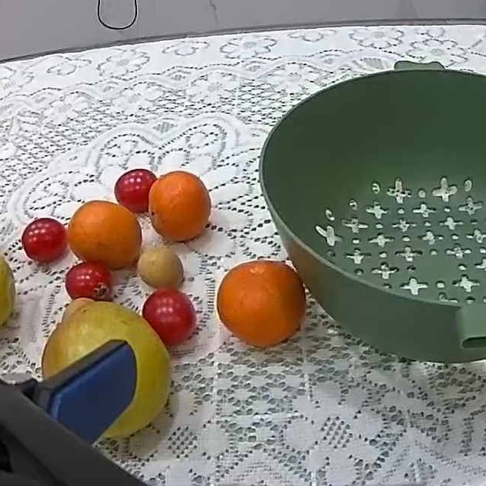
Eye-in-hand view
**Which 3D move takes the green colander at pixel 449,213 to the tomato at pixel 171,316, stated as camera left/right, up/down and forward/back distances?**
163 millimeters to the left, then 54 millimeters down, then 84 millimeters back

**Which way along the image's horizontal axis does the orange at pixel 260,298 need to go to meet the green colander? Reply with left or right.**
right

**Would the robot find the orange at pixel 260,298 too wide for its fingers, which open to 30 millimeters? Return a boolean.**
true

**Using the orange at pixel 260,298 as the anchor, which vertical direction in the image is the green colander? Answer up or down.**
up

